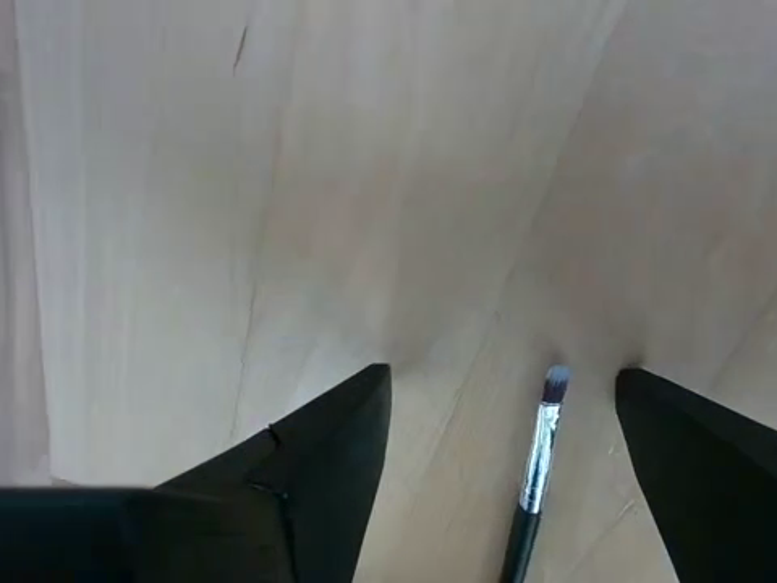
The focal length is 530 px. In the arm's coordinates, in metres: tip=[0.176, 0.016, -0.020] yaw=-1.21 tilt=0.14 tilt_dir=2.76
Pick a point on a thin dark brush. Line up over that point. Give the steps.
Thin dark brush: at (538, 462)
Where the gripper would land: (506, 388)
Gap right in the picture ≈ 0.008 m
Gap up in the picture ≈ -0.017 m
Picture right, in the arm's axes = (cos(yaw), sin(yaw)) = (cos(-1.21), sin(-1.21)) = (0.353, -0.936)
Picture up, in the arm's axes = (-sin(yaw), cos(yaw)) = (0.936, 0.353)
Move = gap right × picture right + gap up × picture up = 0.008 × (0.353, -0.936) + (-0.017) × (0.936, 0.353) = (-0.013, -0.013) m
Goal = tip + move = (0.176, 0.016) + (-0.013, -0.013) = (0.163, 0.003) m
Length of the move = √((-0.013)² + (-0.013)²) = 0.018 m
Lined up before the move (within 0.02 m)? 0.018 < 0.02, so yes
